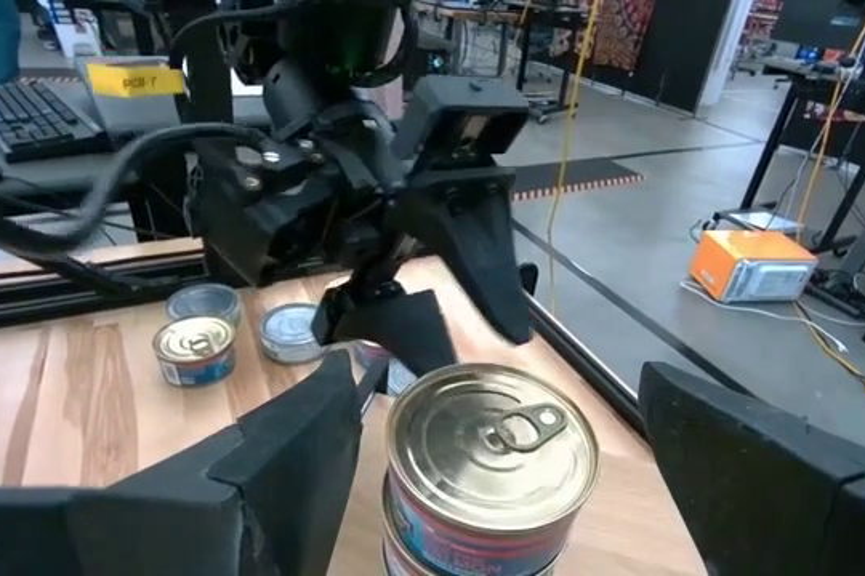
Width-wise, the lid located at <492, 448> comes in at 7.5 cm.
As far as I can tell, the tin located at <193, 343> is 57.5 cm from the camera.
From where the picture was taken, the lid located at <492, 448> is about 18.8 cm away.
